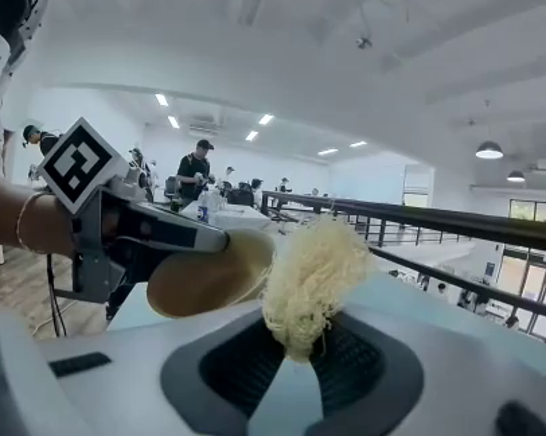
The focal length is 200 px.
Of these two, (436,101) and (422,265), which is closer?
(422,265)

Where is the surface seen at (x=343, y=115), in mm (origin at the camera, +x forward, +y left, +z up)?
(3110, -1212, 1799)

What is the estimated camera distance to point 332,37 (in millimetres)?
2377

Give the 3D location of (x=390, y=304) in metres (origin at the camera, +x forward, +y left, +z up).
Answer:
(0.500, -0.326, -0.256)

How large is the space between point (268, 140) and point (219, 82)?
3472mm

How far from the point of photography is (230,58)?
2388mm

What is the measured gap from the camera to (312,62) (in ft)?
8.764

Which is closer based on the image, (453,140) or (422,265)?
(422,265)

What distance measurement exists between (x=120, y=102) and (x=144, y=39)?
10.545 ft

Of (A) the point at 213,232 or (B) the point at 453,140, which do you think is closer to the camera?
(A) the point at 213,232

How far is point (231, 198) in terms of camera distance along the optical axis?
3240 millimetres

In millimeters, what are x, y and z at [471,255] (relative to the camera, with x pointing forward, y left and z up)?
(5259, -7024, -1551)

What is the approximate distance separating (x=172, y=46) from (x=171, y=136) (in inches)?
158.27

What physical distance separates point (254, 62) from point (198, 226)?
323.4cm

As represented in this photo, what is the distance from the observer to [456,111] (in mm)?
3153

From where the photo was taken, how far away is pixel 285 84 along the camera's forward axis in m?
2.707

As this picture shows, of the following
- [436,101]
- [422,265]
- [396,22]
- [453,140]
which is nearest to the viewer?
[422,265]

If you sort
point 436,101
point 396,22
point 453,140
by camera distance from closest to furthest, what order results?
point 396,22
point 436,101
point 453,140

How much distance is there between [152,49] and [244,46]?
130.8cm

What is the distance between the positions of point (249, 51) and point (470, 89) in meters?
4.311

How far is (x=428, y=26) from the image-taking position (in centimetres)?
164.7

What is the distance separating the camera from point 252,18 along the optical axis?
207.4cm

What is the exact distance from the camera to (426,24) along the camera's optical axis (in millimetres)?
1631
